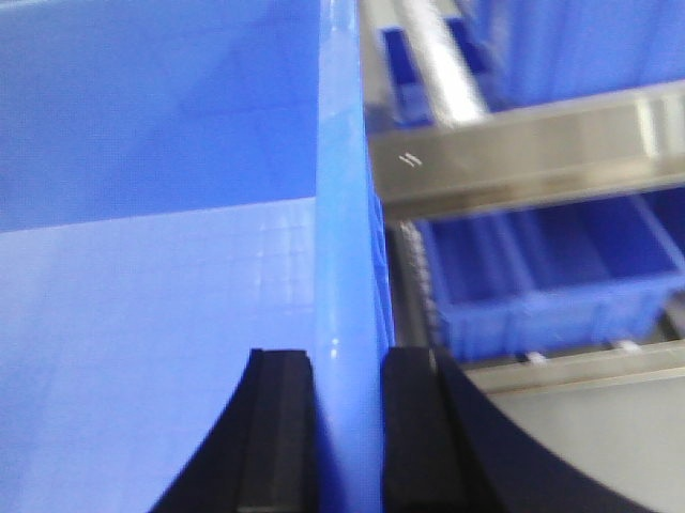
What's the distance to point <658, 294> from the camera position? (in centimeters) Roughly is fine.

84 cm

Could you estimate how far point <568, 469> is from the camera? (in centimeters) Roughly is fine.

7 cm

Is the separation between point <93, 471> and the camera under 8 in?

no

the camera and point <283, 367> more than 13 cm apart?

no

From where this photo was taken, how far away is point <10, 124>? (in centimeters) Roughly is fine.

27 cm

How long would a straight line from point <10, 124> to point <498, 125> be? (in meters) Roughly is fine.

0.36 m

